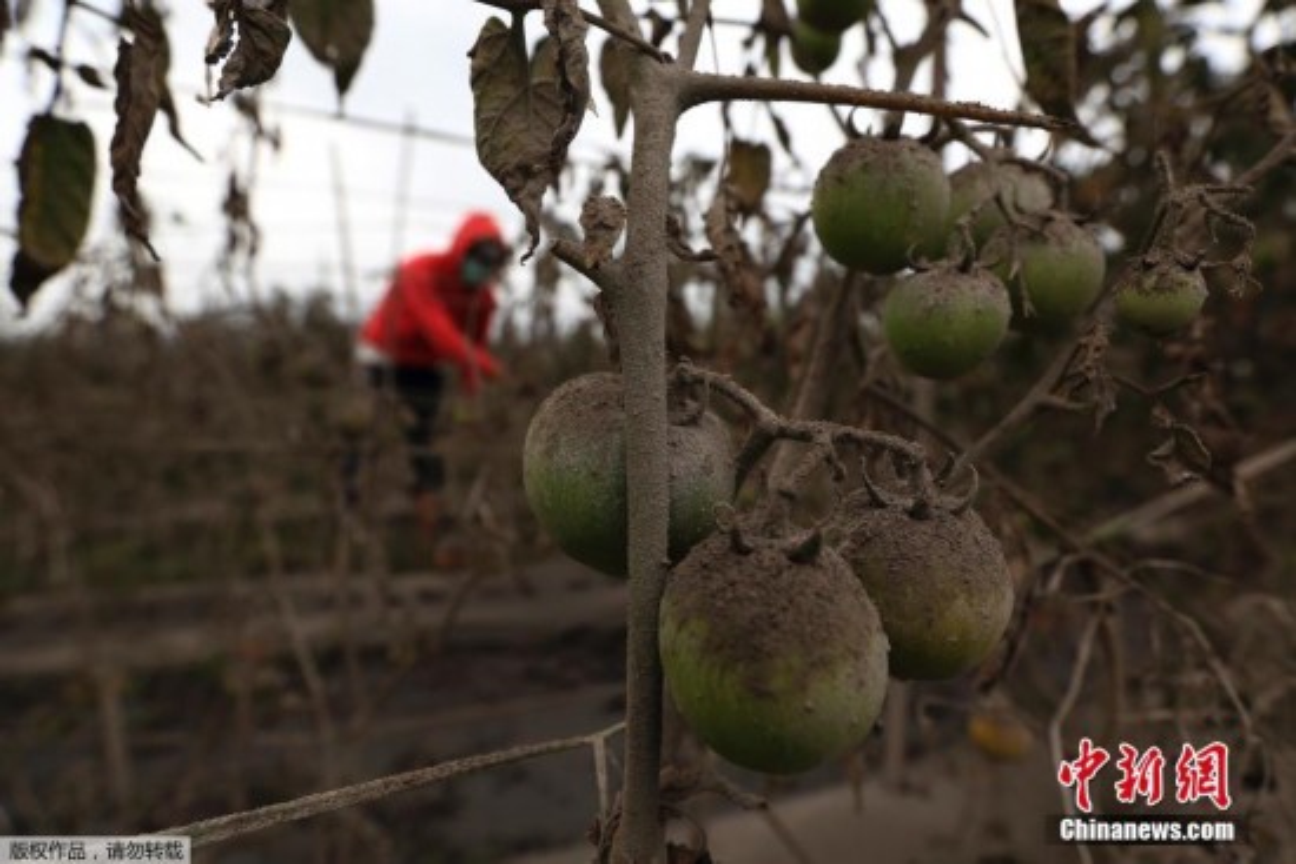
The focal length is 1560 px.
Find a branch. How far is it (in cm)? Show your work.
Pixel: (371, 789)
Edges: (159, 832), (620, 728)
Span in pixels = √((620 - 159)² + (832 - 728)²) = 473 px
Physical span ≈ 13.2 cm
Distance from the camera = focal length · physical span / span in pixels = 1560 · 13.2 / 473 = 43.5 cm
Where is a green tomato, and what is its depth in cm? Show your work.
Pixel: (771, 653)
Edges: (691, 552), (849, 749)
Span in pixels = √((849 - 691)² + (749 - 552)²) = 253 px
Physical span ≈ 6.9 cm
Distance from the camera = focal length · physical span / span in pixels = 1560 · 6.9 / 253 = 42.5 cm
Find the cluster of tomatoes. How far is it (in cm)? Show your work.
Pixel: (774, 585)
Edges: (524, 457), (957, 674)
Span in pixels = √((957 - 524)² + (674 - 457)²) = 484 px
Physical span ≈ 13.7 cm
Distance from the camera = focal length · physical span / span in pixels = 1560 · 13.7 / 484 = 44.2 cm
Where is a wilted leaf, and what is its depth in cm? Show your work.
Pixel: (524, 111)
Edges: (519, 17), (531, 253)
Span in pixels = √((531 - 519)² + (253 - 17)²) = 236 px
Physical span ≈ 6.8 cm
Distance from the camera = focal length · physical span / span in pixels = 1560 · 6.8 / 236 = 44.9 cm
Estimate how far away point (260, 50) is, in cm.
44.1
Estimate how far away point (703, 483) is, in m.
0.464
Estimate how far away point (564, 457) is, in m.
0.472
